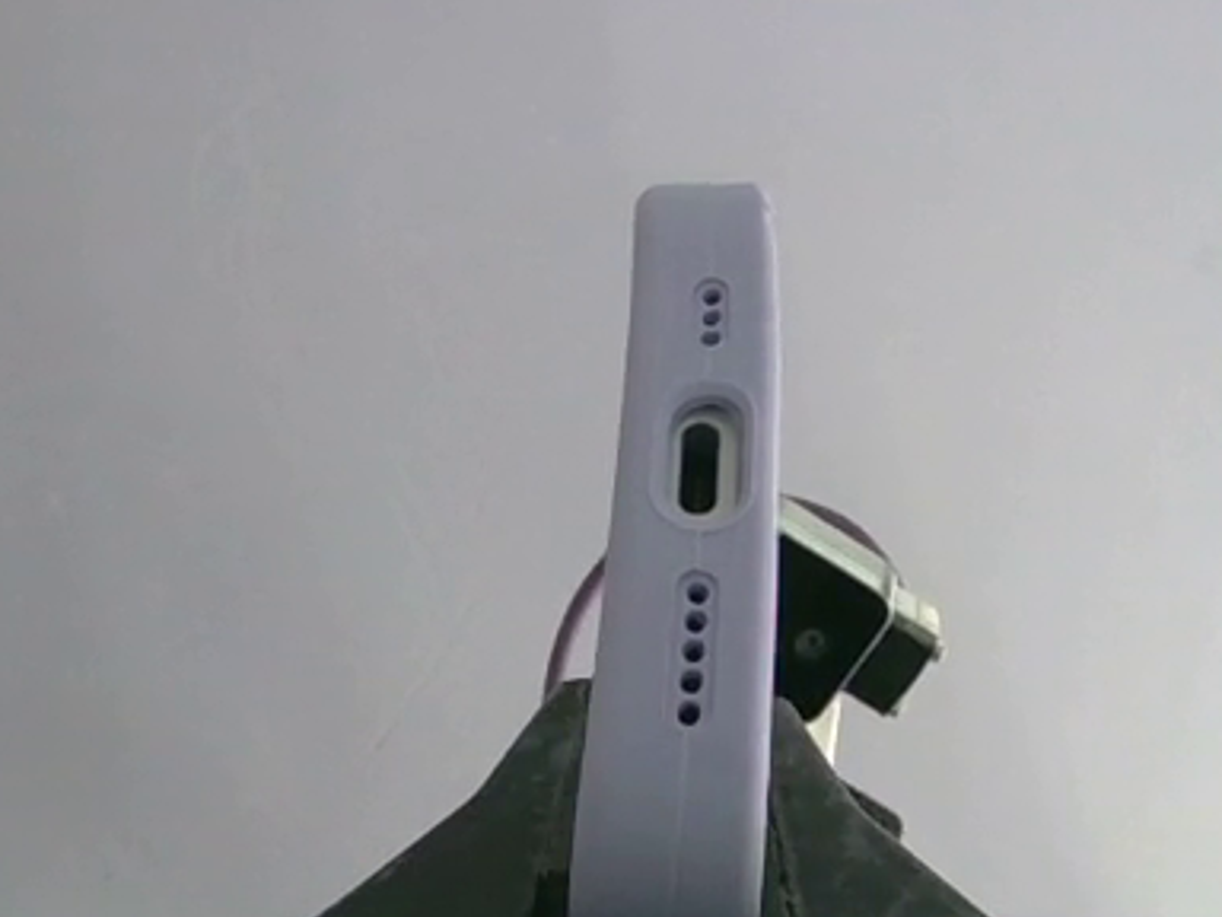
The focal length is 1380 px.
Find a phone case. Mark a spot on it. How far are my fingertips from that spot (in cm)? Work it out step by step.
Where the fingertips would meet: pixel (654, 699), depth ~ 14.9 cm
Phone case: pixel (695, 558), depth ~ 10.1 cm
Forward = object depth - fingertip depth = 10.1 - 14.9 = -4.8 cm
Right of the fingertips ~ 0.4 cm
Down from the fingertips ~ -1.6 cm
Distance = sqrt(forward**2 + right**2 + down**2) = sqrt((-4.8)**2 + 0.4**2 + (-1.6)**2) = 5.1 cm
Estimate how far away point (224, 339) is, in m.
0.849
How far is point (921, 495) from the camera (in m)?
0.909
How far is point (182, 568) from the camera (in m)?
0.855
